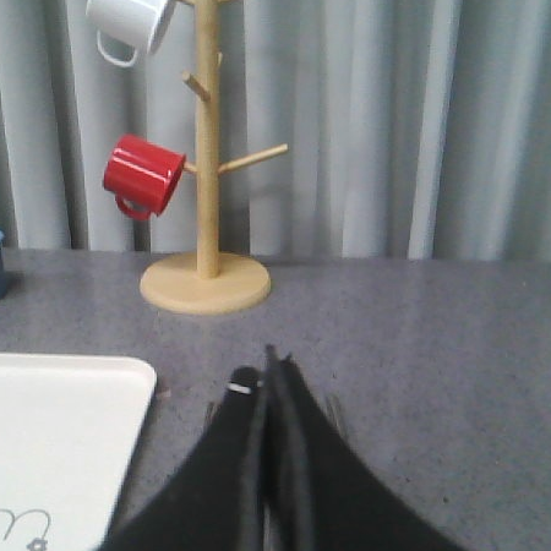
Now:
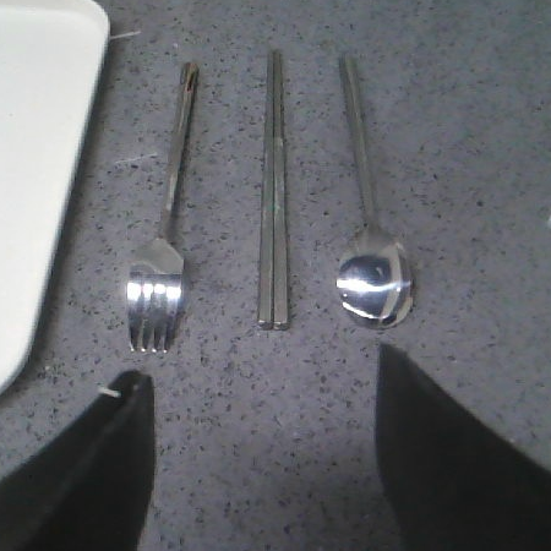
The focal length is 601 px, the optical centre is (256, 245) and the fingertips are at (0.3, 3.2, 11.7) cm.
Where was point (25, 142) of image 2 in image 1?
[86, 460]
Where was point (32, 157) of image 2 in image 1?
[91, 470]
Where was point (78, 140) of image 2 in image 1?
[128, 456]
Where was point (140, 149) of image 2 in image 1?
[173, 464]
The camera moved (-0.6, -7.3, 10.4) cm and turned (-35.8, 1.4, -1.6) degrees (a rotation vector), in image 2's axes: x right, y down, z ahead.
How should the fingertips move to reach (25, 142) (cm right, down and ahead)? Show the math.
Match in image 1: (86, 460)
Lens distortion: small
Without the rotation = (86, 460) rotated by (35.8, -1.4, 1.6) degrees = (72, 66)
Shift in y = 66 − 142 = -76 px
Pixels from centre = 66 − 245 = -179 px
Depth = (focal length × move down − pixels from centre × move ahead) ÷ shift = (601 × (-7.3) − (-179) × 10.4) ÷ (-76) = (-4387.3 − (-1861.6)) ÷ (-76) = -2525.7 ÷ (-76) = 33.2 cm
Right of the camera = (x − centre x) × depth ÷ focal length = (25 − 256) × 33.2 ÷ 601 = -12.8 cm
Down from the camera = (y − centre y) × depth ÷ focal length = (142 − 245) × 33.2 ÷ 601 = -5.7 cm
From the fingertips = (right, down, depth) − fingertips = (-12.8, -5.7, 33.2) − (0.3, 3.2, 11.7) = (-13.1, -8.9, 21.5) cm
If I closed now, would that point be between the fingertips? no
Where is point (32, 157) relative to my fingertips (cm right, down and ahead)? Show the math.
Match in image 1: (91, 470)
Lens distortion: small
Without the rotation = (91, 470) rotated by (35.8, -1.4, 1.6) degrees = (79, 76)
Shift in y = 76 − 157 = -81 px
Pixels from centre = 76 − 245 = -169 px
Depth = (focal length × move down − pixels from centre × move ahead) ÷ shift = (601 × (-7.3) − (-169) × 10.4) ÷ (-81) = (-4387.3 − (-1757.6)) ÷ (-81) = -2629.7 ÷ (-81) = 32.5 cm
Right of the camera = (x − centre x) × depth ÷ focal length = (32 − 256) × 32.5 ÷ 601 = -12.1 cm
Down from the camera = (y − centre y) × depth ÷ focal length = (157 − 245) × 32.5 ÷ 601 = -4.8 cm
From the fingertips = (right, down, depth) − fingertips = (-12.1, -4.8, 32.5) − (0.3, 3.2, 11.7) = (-12.4, -8.0, 20.8) cm
If I closed now, would that point be between the fingertips? no
